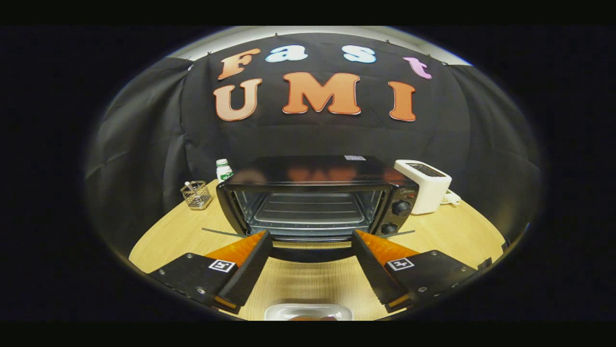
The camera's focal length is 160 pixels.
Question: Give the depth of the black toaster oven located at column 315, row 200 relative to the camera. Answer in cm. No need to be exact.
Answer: Estimated at 37 cm.

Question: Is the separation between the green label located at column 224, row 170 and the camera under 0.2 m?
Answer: no

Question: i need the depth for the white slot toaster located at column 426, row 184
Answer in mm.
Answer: About 327 mm from the camera.

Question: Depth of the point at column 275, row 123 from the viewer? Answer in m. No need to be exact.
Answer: The camera is 0.76 m from the point at column 275, row 123.

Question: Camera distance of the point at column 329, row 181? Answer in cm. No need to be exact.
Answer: The depth is 23 cm.

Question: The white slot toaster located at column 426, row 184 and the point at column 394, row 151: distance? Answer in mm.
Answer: Estimated: 488 mm.

